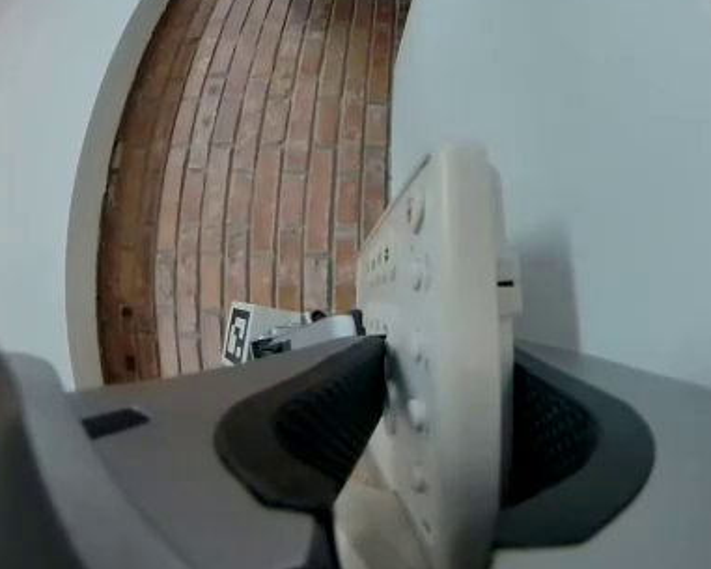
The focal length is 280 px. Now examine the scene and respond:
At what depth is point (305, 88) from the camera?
22.71 inches

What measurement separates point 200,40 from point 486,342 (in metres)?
0.933

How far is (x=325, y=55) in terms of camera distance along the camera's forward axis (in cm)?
56.5

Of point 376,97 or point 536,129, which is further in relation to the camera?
point 376,97

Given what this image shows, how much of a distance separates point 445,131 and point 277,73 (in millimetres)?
579

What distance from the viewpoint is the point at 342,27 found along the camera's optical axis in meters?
0.553

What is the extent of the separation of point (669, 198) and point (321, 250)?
0.597m

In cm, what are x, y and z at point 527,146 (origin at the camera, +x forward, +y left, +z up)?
(10.3, -7.9, 6.3)

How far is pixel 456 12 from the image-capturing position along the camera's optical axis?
6.52 inches

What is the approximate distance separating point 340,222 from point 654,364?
0.590m

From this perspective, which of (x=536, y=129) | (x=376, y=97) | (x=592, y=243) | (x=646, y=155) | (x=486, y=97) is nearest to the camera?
(x=646, y=155)

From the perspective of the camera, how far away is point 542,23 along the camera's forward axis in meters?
0.071

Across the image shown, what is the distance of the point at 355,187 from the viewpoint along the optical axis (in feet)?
1.969

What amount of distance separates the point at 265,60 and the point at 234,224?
0.410m

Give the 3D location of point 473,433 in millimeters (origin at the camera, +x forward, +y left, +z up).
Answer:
(77, -31, -45)

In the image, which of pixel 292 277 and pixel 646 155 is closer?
pixel 646 155

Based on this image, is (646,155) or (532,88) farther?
(532,88)

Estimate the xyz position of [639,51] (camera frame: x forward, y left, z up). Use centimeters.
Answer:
(3.4, -7.9, 6.4)

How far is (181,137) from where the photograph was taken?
59.4 cm

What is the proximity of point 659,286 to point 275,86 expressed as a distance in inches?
29.90

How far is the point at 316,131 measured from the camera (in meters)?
0.588

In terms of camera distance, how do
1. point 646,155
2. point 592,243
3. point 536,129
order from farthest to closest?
point 536,129, point 592,243, point 646,155

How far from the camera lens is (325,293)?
62.5cm
